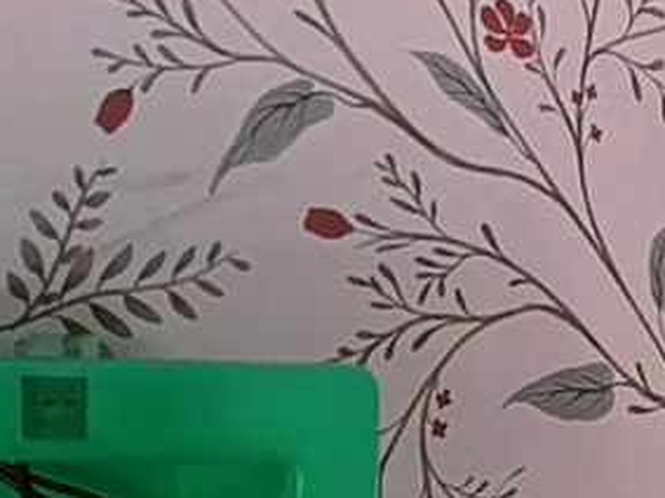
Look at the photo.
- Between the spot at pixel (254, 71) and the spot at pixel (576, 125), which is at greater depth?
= spot at pixel (576, 125)
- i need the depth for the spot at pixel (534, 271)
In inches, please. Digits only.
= 7.3
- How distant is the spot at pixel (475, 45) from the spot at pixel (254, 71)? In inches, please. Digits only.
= 2.2
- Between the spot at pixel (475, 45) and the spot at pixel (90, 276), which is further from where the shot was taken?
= spot at pixel (475, 45)
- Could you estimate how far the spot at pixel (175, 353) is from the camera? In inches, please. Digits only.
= 6.2
